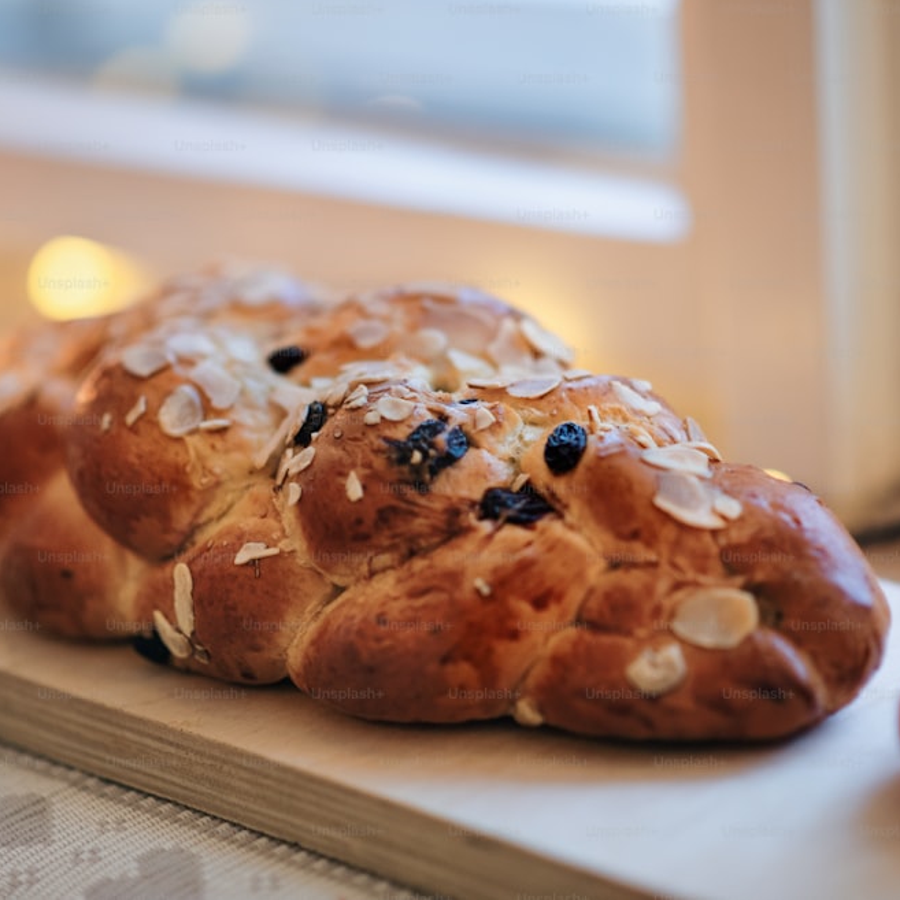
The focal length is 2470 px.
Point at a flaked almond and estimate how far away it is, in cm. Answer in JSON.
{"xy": [715, 617], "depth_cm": 59.9}
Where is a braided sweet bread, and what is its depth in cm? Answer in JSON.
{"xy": [397, 517], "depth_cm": 61.9}
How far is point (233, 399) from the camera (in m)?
0.67
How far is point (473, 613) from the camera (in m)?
0.61
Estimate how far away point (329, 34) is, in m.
0.99
